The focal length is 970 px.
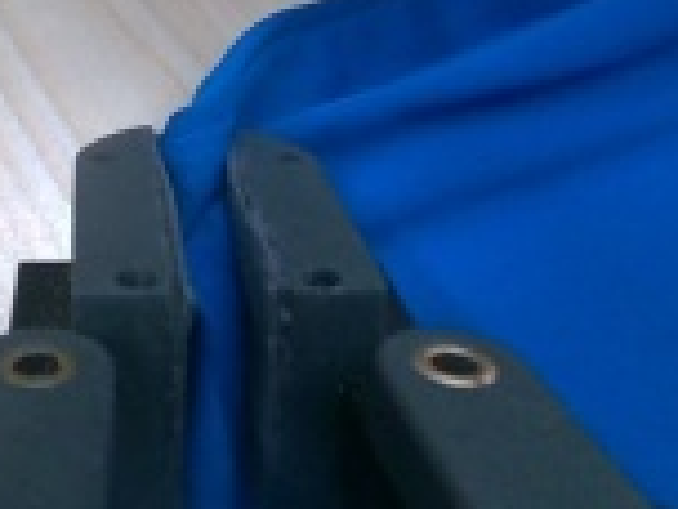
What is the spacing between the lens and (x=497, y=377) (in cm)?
7.3

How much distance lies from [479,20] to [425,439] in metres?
0.092

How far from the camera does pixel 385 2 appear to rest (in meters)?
0.146

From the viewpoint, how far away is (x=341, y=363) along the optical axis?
8.2 centimetres

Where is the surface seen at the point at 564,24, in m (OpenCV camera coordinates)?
(0.029, -0.031, 0.139)

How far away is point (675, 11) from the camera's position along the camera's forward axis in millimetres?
140

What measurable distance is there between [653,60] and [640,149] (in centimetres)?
1.6

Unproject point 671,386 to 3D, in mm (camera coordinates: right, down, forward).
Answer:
(32, 13, 109)

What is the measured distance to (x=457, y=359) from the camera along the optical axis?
76 mm

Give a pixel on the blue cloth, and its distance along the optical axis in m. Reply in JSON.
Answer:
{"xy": [671, 238], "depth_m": 0.120}

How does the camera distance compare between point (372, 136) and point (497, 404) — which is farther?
point (372, 136)

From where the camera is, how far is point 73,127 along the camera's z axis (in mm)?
145

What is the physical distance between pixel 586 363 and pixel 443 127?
3.6 cm

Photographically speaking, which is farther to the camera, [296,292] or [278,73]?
[278,73]

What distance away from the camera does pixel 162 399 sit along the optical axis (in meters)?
0.081

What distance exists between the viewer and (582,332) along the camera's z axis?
111mm

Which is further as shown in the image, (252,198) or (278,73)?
(278,73)
